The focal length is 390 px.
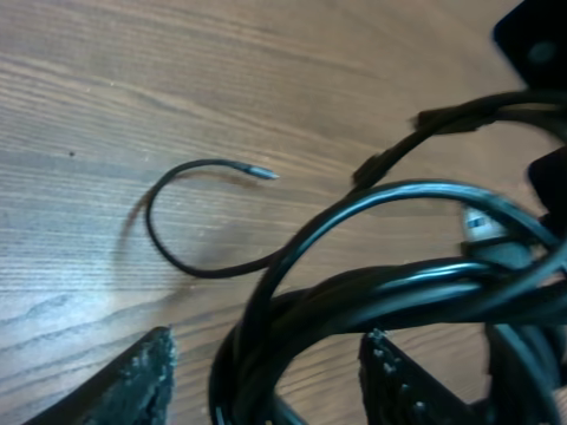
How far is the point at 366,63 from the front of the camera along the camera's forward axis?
0.522m

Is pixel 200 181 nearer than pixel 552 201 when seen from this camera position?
No

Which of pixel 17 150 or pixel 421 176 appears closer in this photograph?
pixel 17 150

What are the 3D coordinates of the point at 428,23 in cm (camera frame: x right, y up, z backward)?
(25.9, 34.0, -69.2)

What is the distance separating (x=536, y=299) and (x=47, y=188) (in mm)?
263

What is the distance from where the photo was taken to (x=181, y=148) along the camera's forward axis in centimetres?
31.1

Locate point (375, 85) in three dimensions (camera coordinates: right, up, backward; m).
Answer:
(0.122, 0.170, -0.517)

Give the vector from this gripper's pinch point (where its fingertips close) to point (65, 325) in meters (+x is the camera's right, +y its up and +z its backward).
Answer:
(-0.127, -0.034, -0.130)

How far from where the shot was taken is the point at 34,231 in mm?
231

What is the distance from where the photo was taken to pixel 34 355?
0.696 ft

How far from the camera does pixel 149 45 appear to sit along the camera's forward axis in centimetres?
32.4

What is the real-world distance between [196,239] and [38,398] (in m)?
0.139

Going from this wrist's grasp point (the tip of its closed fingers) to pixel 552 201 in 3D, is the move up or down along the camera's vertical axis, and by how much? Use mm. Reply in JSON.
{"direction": "up", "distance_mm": 38}

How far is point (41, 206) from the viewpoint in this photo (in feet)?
0.780

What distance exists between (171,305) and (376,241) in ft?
0.777

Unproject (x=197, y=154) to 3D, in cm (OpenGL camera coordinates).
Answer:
(-7.2, 4.9, -31.9)

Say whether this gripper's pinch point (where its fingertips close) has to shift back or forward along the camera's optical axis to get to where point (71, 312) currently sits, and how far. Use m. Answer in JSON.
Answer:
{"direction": "forward", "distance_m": 0.135}

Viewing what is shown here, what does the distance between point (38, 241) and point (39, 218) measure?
0.047ft

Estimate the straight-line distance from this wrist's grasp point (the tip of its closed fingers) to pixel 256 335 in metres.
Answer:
0.007

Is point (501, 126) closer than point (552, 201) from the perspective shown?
No

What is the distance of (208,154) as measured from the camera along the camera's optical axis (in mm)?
325

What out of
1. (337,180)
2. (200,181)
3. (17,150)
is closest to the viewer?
(17,150)

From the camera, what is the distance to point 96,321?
23.6cm

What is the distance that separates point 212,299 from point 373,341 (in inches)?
8.50

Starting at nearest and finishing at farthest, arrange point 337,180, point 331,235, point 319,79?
point 331,235, point 337,180, point 319,79

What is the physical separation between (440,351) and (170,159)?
348mm

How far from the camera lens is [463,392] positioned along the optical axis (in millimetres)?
427
